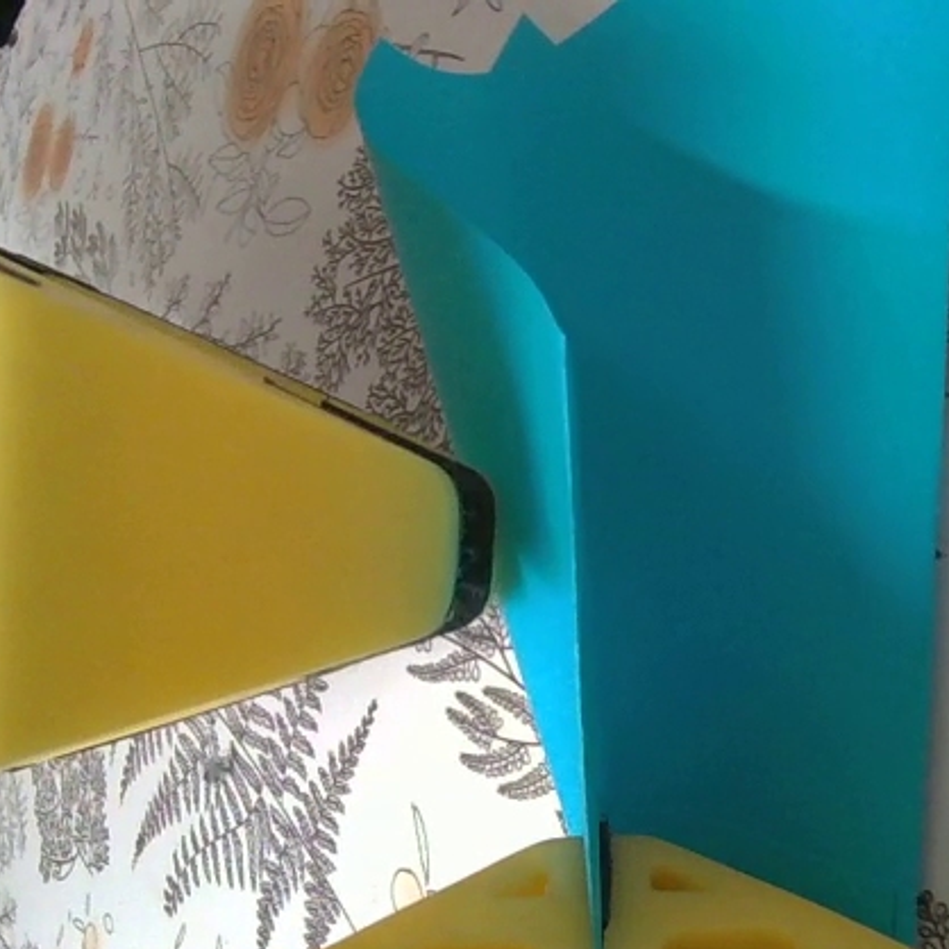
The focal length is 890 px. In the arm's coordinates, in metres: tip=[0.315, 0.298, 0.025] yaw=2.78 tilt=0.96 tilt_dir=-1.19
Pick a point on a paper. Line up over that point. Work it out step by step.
Paper: pixel (763, 455)
Where the gripper would land: (670, 868)
Gap right in the image ≈ 0.021 m
Gap up in the image ≈ 0.043 m
Image right, in the arm's axes = (cos(yaw), sin(yaw)) = (cos(2.78), sin(2.78)) = (-0.935, 0.354)
Image up, in the arm's axes = (-sin(yaw), cos(yaw)) = (-0.354, -0.935)
Move = gap right * image right + gap up * image up = 0.021 * (-0.935, 0.354) + 0.043 * (-0.354, -0.935) = (-0.035, -0.033) m
New position = tip + move = (0.315, 0.298) + (-0.035, -0.033) = (0.280, 0.265) m
Length of the move = sqrt((-0.035)^2 + (-0.033)^2) = 0.048 m
Already lined up (within 0.02 m)? 0.048 >= 0.02, so no
